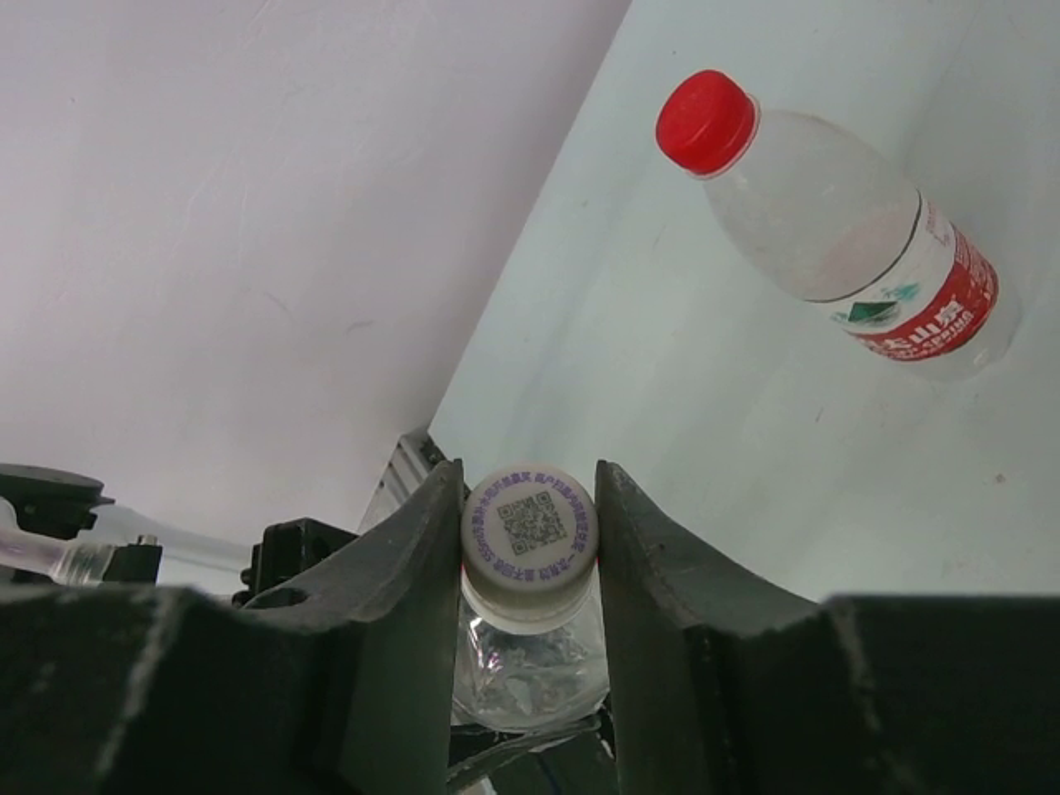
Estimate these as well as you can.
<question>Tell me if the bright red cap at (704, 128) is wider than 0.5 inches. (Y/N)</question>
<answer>Y</answer>
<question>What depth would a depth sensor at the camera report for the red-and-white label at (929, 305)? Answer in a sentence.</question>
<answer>The photo places the red-and-white label at (929, 305) at a depth of 10.9 inches.</answer>
